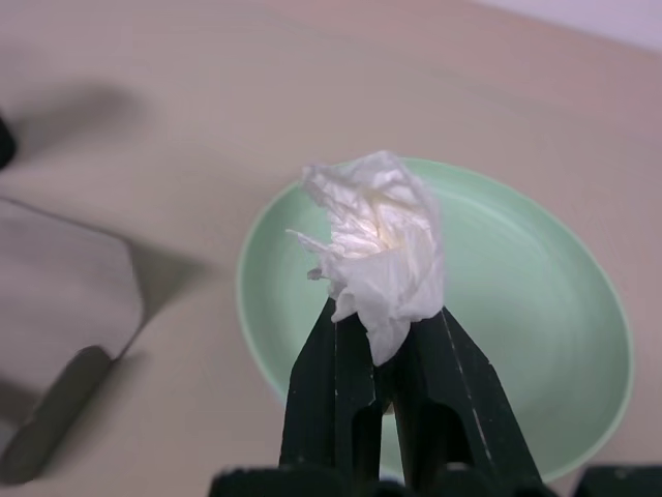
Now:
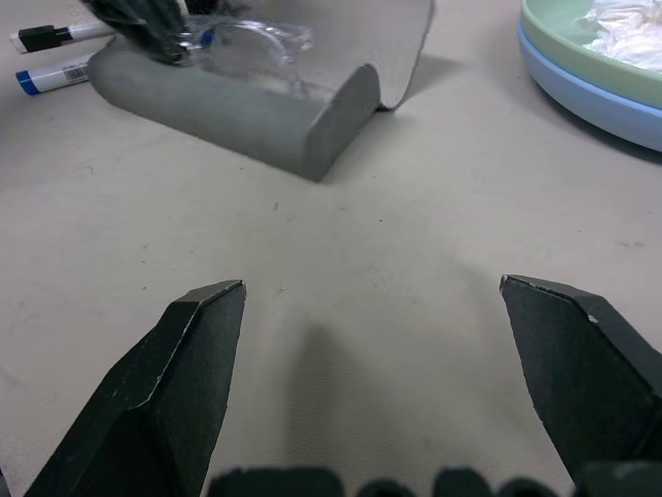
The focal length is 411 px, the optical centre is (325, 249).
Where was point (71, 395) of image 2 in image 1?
out of view
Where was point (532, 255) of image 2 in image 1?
out of view
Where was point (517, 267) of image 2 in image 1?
out of view
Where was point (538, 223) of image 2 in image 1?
out of view
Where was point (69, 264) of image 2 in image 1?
out of view
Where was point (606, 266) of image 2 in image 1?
out of view
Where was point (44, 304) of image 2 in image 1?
out of view
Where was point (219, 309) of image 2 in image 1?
on the gripper
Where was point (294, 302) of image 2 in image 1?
out of view
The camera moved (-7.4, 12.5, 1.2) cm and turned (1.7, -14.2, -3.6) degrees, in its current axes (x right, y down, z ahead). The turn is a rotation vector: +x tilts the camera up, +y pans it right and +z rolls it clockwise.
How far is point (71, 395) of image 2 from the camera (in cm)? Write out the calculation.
Match in image 1: out of view, so can't triangulate
Estimated depth ≈ 10.7 cm
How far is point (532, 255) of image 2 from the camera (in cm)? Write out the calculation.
Match in image 1: out of view, so can't triangulate
Estimated depth ≈ 12.6 cm
